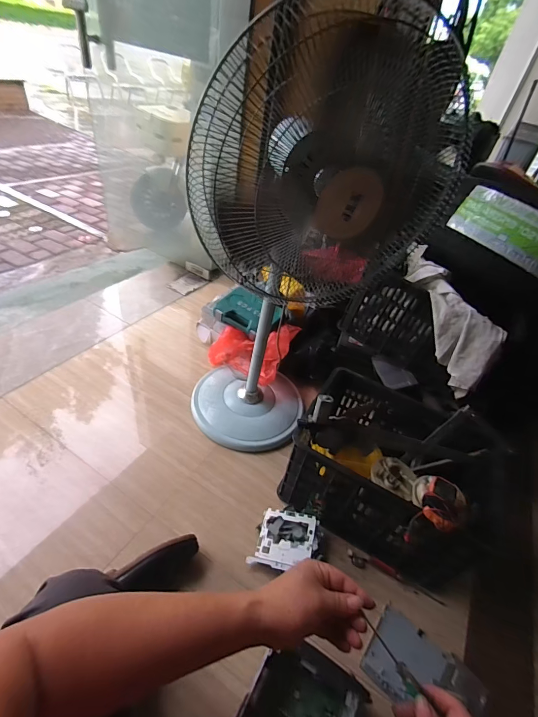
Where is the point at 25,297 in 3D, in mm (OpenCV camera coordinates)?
(-1167, -294, 1665)

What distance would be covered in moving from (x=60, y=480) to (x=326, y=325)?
3.521 ft

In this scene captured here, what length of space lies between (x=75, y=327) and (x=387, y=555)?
4.669 feet

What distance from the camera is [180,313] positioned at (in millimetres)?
1645

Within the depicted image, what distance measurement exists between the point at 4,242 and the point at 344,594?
268.9cm

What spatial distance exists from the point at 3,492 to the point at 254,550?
677 mm

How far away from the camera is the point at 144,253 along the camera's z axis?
2.093 metres

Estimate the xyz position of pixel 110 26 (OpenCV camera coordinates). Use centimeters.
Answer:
(-69.7, -146.1, 152.9)

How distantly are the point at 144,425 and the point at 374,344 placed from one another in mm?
837

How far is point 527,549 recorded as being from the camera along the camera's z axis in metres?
1.027

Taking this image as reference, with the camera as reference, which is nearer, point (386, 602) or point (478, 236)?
point (386, 602)

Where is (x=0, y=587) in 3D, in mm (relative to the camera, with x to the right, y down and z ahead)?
(-606, 517, 784)

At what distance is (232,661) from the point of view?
735mm

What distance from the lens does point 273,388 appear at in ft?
4.330

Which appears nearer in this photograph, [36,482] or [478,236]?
[36,482]

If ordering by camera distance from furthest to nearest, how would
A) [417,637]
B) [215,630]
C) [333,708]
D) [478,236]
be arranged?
1. [478,236]
2. [417,637]
3. [333,708]
4. [215,630]

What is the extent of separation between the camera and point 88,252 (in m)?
2.240

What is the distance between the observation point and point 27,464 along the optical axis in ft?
3.226

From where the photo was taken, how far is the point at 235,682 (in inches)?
28.10

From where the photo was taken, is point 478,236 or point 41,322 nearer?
point 478,236

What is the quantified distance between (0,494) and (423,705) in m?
1.027

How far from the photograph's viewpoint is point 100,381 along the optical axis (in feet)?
4.152

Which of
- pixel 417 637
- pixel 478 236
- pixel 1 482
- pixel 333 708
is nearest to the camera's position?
pixel 333 708
